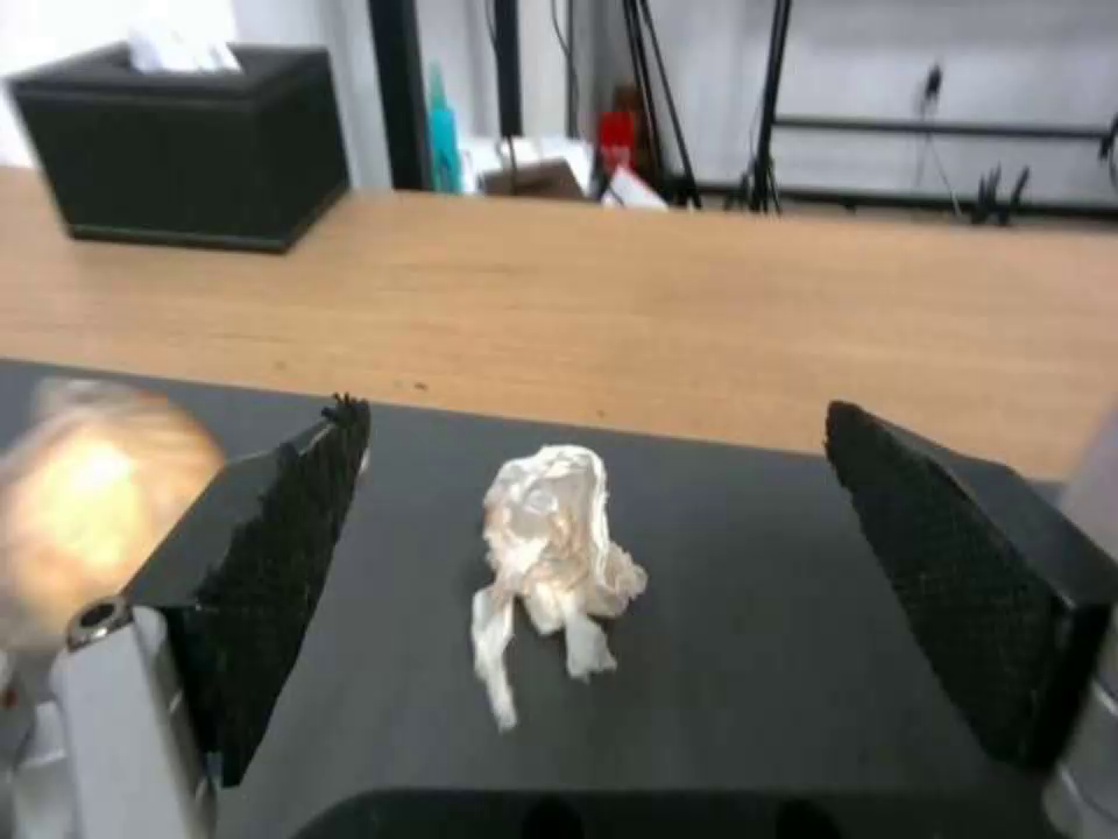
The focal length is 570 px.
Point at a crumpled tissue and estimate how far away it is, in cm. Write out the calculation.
Location: (547, 559)
Edges: (472, 609), (625, 550)
Apparent size = √((625 - 472)² + (609 - 550)²) = 164 px
True size ≈ 6.3 cm
Distance from the camera = focal length · true size / apparent size = 570 · 6.3 / 164 = 21.9 cm
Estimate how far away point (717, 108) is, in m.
2.537
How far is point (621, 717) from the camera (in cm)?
20.3
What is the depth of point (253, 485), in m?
0.088
